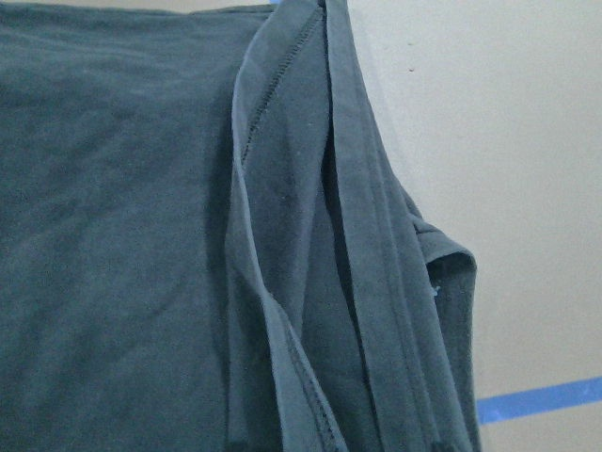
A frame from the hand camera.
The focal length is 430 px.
Can you see whether the point at (210, 251) or the point at (438, 176) is farther from the camera?
[A] the point at (210, 251)
[B] the point at (438, 176)
[B]
depth of the point at (14, 212)
[A] 19 cm
[B] 11 cm
[A]
Which is the far one, the point at (178, 293) or the point at (541, 140)?
[A] the point at (541, 140)
[B] the point at (178, 293)
[A]
Who's closer to the camera, the point at (331, 382) or the point at (368, 38)?
[A] the point at (331, 382)
[B] the point at (368, 38)
[A]
distance from the point at (541, 140) to the point at (331, 382)?
[A] 35 cm
[B] 19 cm
[B]
